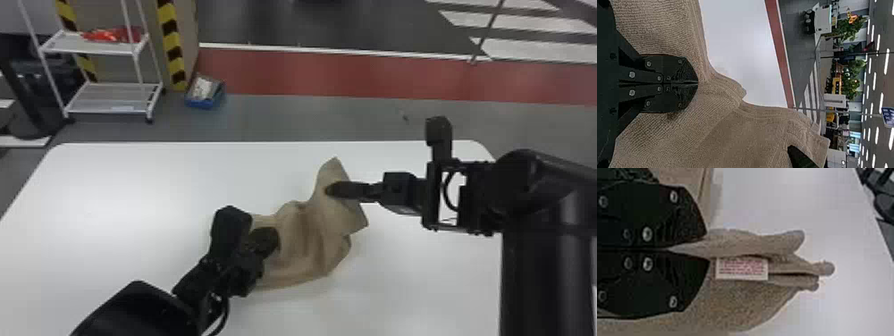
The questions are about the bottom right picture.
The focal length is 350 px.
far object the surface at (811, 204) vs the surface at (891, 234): surface at (891, 234)
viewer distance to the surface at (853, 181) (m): 0.578
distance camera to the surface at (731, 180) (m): 0.473
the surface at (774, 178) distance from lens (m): 0.511
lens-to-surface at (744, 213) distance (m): 0.436
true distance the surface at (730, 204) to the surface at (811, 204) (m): 0.126
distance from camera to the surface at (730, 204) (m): 0.439
